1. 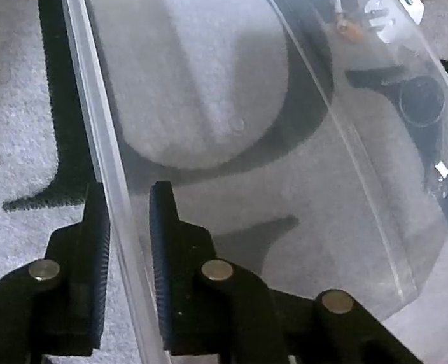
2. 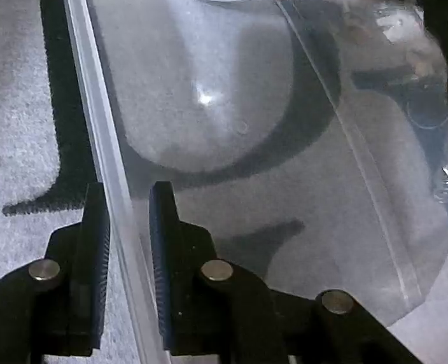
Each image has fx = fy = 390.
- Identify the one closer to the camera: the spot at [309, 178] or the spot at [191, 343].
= spot at [191, 343]
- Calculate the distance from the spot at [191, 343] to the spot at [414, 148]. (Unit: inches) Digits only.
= 8.2
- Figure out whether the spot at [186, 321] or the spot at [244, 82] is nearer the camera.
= spot at [186, 321]
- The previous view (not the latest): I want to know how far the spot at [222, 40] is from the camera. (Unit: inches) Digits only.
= 8.6
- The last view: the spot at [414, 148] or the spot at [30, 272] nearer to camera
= spot at [30, 272]
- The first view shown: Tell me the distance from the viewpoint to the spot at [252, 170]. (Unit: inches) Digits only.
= 7.6
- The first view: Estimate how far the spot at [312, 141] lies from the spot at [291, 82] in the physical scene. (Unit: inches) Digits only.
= 1.5
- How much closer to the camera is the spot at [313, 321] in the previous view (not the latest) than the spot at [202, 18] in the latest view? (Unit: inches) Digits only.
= 5.4
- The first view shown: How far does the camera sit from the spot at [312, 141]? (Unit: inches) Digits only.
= 8.3
